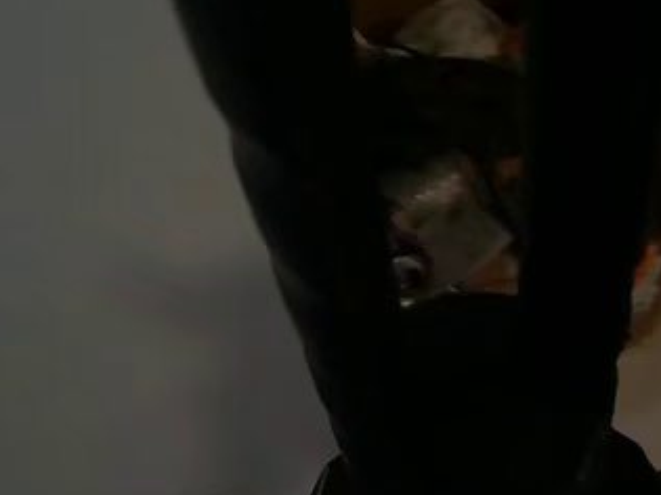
Query: What is the depth value of the point at <448, 78>? In cm, please.
Result: 88 cm or so.
Query: The point at <452, 40> or the point at <78, 300>: which one is farther away from the camera?
Result: The point at <452, 40> is farther.
Query: Tell me how far into the scene the point at <131, 256> sits, measured from the camera. In cm, please.
Result: Approximately 42 cm.
Query: Give me the range from the camera to the point at <124, 315>. In cm, please.
Result: Depth: 45 cm.
